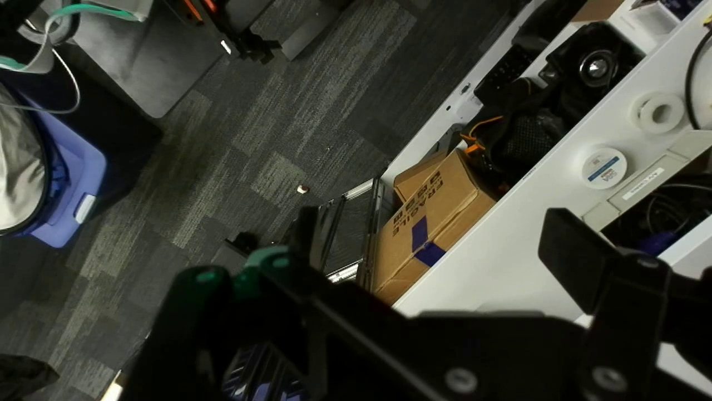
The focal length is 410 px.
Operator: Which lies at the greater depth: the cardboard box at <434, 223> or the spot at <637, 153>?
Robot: cardboard box at <434, 223>
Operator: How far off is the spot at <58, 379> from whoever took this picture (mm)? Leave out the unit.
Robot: 2569
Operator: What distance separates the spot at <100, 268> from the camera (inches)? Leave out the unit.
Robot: 87.0
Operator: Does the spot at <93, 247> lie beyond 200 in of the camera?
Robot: no
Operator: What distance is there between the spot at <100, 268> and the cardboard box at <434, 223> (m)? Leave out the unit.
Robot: 2.074
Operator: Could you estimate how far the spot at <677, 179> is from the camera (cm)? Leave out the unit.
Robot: 58.0
